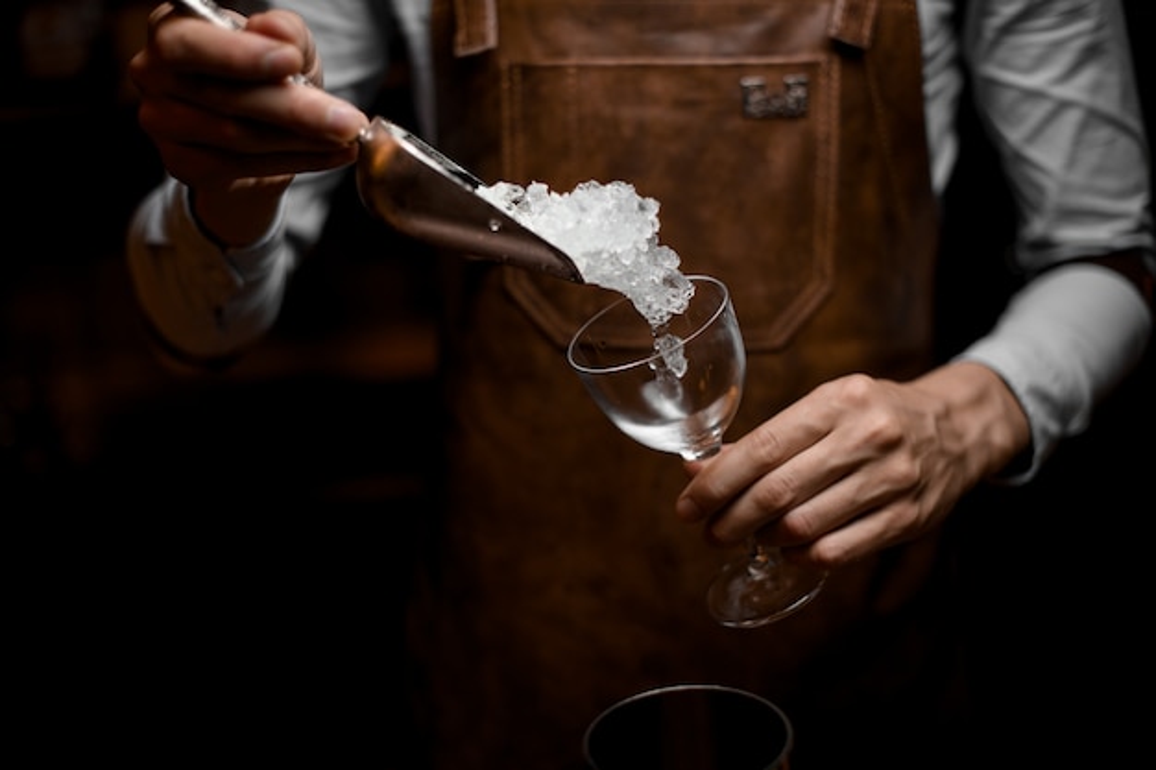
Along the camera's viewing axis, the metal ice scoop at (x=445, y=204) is 83.4cm out.
